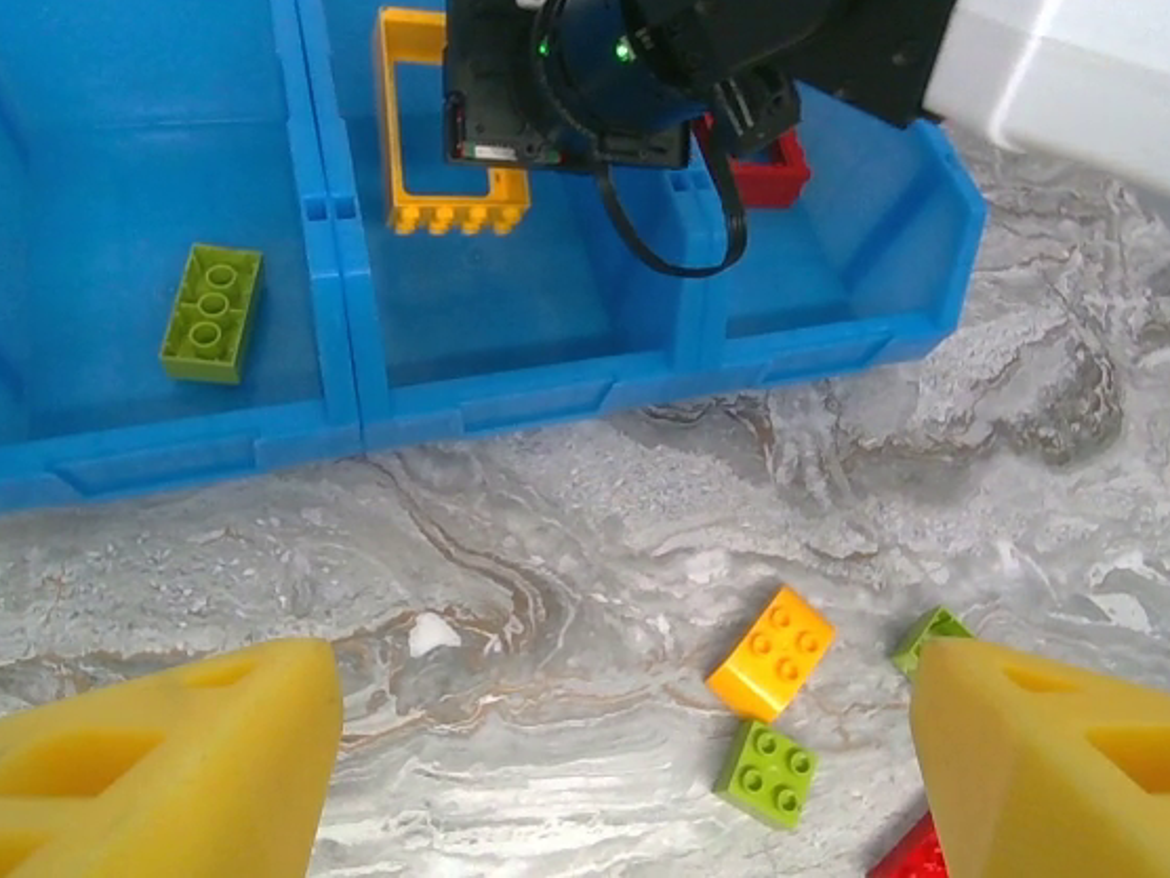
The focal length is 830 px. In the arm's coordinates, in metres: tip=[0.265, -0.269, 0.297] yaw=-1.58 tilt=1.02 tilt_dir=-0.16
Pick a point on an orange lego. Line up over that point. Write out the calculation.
Orange lego: pixel (771, 653)
Where the gripper would land: (454, 828)
Offset right in the picture: about 0.130 m
Offset up in the picture: about 0.069 m
Picture right, in the arm's axes = (cos(yaw), sin(yaw)) = (cos(-1.58), sin(-1.58)) = (-0.009, -1.000)
Picture up, in the arm's axes = (-sin(yaw), cos(yaw)) = (1.000, -0.009)
Move = offset right * picture right + offset up * picture up = 0.130 * (-0.009, -1.000) + 0.069 * (1.000, -0.009) = (0.068, -0.131) m
New position = tip + move = (0.265, -0.269) + (0.068, -0.131) = (0.333, -0.400) m
Length of the move = sqrt(0.068^2 + (-0.131)^2) = 0.148 m
Lined up already (within 0.02 m)? 0.148 >= 0.02, so no
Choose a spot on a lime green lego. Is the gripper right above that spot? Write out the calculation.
Lime green lego: pixel (211, 312)
Where the gripper would land: (454, 828)
Offset right in the picture: about -0.137 m
Offset up in the picture: about 0.209 m
Picture right, in the arm's axes = (cos(yaw), sin(yaw)) = (cos(-1.58), sin(-1.58)) = (-0.009, -1.000)
Picture up, in the arm's axes = (-sin(yaw), cos(yaw)) = (1.000, -0.009)
Move = offset right * picture right + offset up * picture up = -0.137 * (-0.009, -1.000) + 0.209 * (1.000, -0.009) = (0.210, 0.135) m
New position = tip + move = (0.265, -0.269) + (0.210, 0.135) = (0.475, -0.134) m
Length of the move = sqrt(0.210^2 + 0.135^2) = 0.250 m
Lined up (within 0.02 m)? 0.250 >= 0.02, so no
